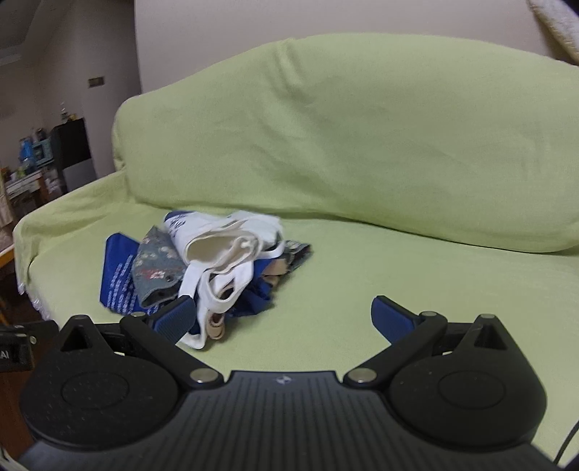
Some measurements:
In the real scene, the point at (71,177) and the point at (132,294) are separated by 99.5 in, point to point.
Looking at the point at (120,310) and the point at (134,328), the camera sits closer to the point at (134,328).
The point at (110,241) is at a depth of 19.6 in.
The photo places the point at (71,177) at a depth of 81.6 in.
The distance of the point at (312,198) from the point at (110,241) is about 20.1 in.
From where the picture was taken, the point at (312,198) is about 28.4 in away.
